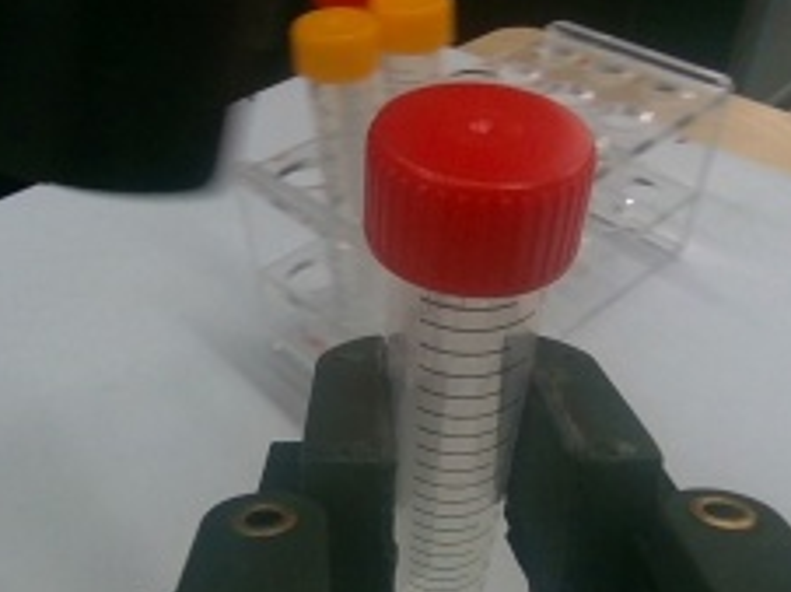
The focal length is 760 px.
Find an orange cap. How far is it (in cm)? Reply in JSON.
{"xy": [337, 33], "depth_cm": 18.1}
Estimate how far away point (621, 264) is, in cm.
30.6
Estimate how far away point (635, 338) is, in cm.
28.1
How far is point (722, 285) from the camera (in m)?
0.30
